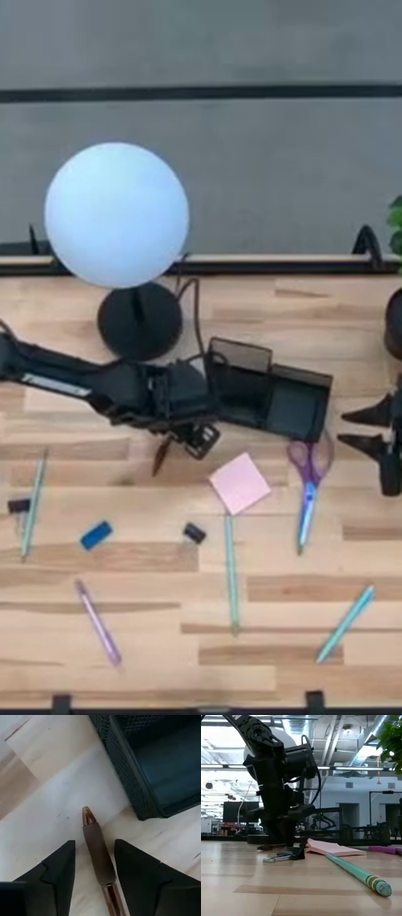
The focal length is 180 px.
<question>What's the offset between my fingertips and the dark brown pen at (92, 840), per axis of my own frame in mm?</question>
<answer>left: 3 millimeters, up: 8 millimeters, back: 6 millimeters</answer>
